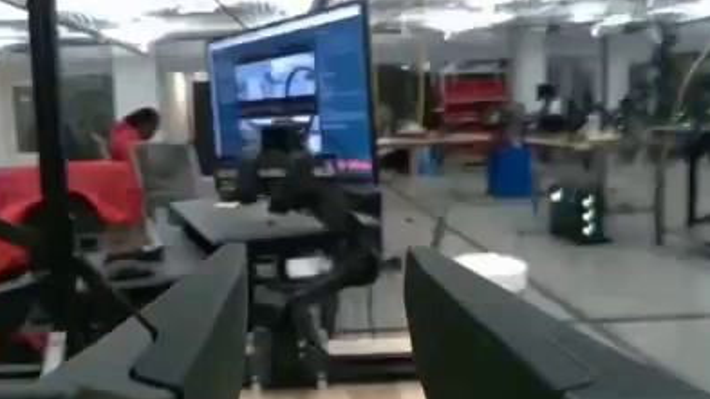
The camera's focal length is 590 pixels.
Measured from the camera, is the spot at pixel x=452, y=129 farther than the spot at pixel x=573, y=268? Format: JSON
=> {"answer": true}
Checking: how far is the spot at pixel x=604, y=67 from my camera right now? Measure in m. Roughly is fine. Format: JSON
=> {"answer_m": 5.6}
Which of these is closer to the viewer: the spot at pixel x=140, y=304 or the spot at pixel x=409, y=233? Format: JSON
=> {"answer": "spot at pixel x=140, y=304"}
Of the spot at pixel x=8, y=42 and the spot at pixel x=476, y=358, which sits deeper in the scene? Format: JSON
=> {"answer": "spot at pixel x=8, y=42"}
